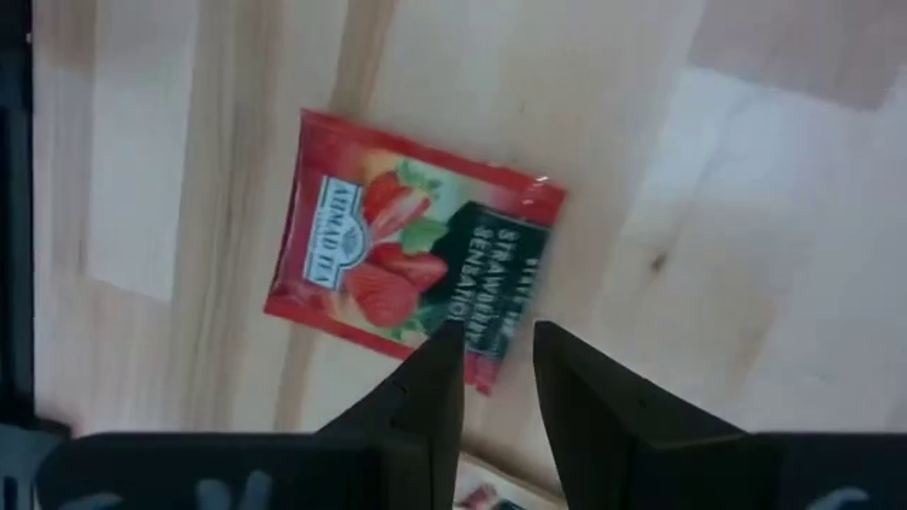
width of the red strawberry sachet: 7.4 cm
